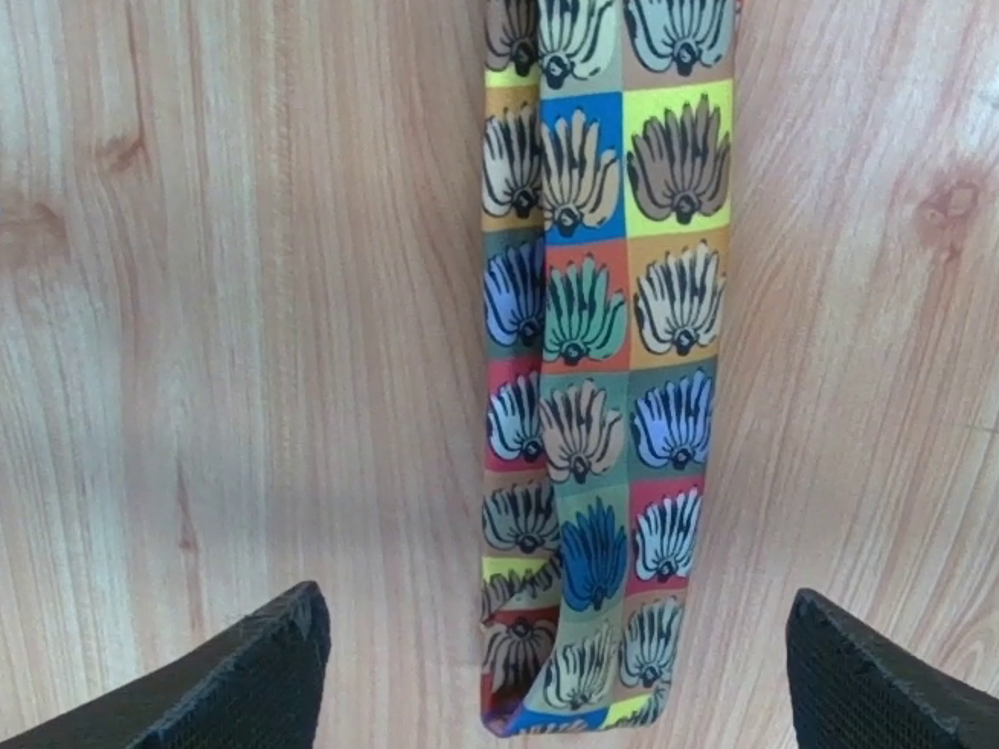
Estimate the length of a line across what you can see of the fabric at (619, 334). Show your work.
Real size ≈ 4.0 cm
Edges: (487, 334), (721, 335)
Apparent size = √((721 − 487)² + (335 − 334)²) = 234 px
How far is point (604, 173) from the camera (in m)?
0.15
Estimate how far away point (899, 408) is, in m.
0.19
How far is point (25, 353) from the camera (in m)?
0.18
